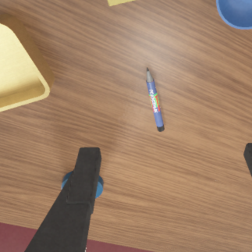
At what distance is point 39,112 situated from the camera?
0.506 metres

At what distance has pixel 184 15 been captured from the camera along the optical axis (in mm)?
377

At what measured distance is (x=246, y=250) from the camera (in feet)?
2.849

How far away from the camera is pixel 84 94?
0.475 metres

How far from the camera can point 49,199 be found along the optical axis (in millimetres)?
684

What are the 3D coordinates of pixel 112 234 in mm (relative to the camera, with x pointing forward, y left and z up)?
(795, 34, -297)

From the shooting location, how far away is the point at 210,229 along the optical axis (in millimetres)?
781

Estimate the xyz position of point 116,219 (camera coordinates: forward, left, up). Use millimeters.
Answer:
(744, 22, -241)

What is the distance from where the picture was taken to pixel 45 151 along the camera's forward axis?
572 millimetres

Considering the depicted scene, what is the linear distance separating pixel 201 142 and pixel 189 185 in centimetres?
14.2

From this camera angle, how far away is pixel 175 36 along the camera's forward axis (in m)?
0.399
